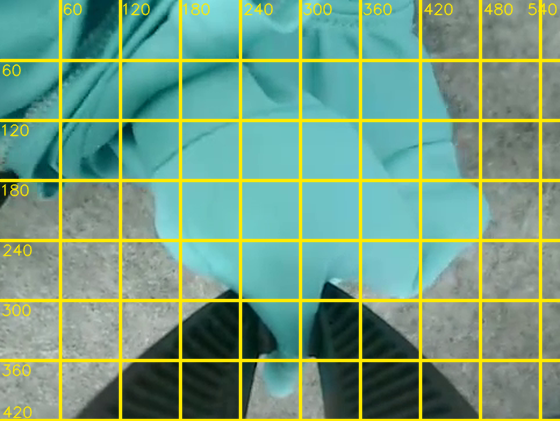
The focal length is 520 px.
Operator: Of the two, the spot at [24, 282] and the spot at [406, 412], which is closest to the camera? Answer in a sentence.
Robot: The spot at [406, 412] is in front.
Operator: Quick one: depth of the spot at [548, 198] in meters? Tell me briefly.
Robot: Roughly 0.210 m.
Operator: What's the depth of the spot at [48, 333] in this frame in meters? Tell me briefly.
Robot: 0.248 m.
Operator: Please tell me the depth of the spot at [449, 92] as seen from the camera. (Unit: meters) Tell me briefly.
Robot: Roughly 0.196 m.
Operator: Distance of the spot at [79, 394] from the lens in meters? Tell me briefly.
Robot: 0.261 m.
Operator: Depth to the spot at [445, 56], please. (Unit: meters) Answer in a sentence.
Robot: It's 0.192 m away.
